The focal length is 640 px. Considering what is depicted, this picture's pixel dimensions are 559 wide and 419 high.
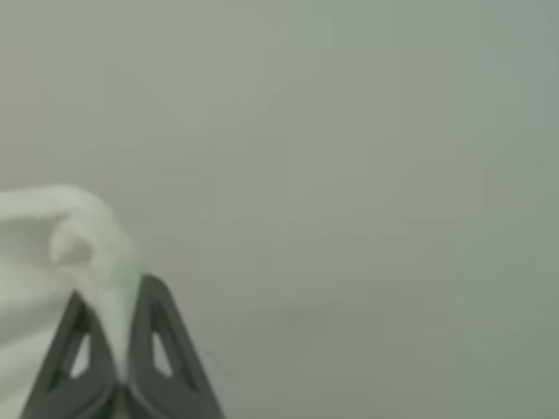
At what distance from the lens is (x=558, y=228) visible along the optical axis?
1.065ft

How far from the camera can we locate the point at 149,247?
0.271 m

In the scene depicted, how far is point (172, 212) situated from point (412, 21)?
115 millimetres

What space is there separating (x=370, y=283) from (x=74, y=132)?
15.4cm

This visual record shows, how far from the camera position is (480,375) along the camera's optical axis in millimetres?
362

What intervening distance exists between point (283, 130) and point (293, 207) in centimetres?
3.6

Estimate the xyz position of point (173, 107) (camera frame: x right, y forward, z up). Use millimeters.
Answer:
(-40, 245, 40)

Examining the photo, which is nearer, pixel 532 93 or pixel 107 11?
pixel 107 11

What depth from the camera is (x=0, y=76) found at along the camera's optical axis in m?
0.219

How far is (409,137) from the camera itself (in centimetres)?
28.0

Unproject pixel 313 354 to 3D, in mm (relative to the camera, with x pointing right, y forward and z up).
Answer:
(16, 324, -72)

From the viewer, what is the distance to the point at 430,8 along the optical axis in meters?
0.257

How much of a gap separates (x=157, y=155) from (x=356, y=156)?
0.082 metres

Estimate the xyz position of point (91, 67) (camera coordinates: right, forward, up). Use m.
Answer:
(-0.068, 0.229, 0.053)

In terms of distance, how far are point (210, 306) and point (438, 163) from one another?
114 mm

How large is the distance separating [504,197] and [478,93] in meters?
0.053

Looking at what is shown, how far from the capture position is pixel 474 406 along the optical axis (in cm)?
37.3

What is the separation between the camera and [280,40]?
0.246 metres

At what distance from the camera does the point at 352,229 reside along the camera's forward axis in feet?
0.967
